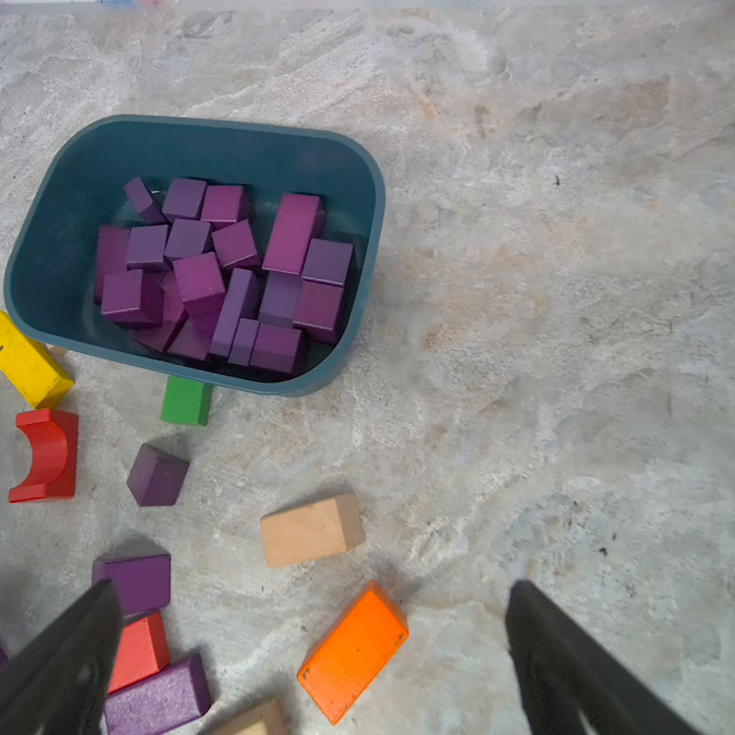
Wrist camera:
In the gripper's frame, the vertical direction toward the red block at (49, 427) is down.
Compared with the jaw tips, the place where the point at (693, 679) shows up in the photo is lower.
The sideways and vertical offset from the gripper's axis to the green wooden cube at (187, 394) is 9.8 centimeters to the left and 6.0 centimeters down.
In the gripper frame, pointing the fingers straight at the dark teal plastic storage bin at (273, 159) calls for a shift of 3.6 centimeters to the left and 8.0 centimeters up.
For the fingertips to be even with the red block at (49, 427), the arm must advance 18.6 centimeters.
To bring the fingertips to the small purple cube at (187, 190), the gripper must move 10.5 centimeters to the left, 6.0 centimeters up and 27.4 centimeters forward.
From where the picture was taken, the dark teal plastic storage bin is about 28.5 centimeters away.
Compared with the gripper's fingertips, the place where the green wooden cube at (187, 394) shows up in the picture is higher.
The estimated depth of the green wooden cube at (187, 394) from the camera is 29.6 centimeters.
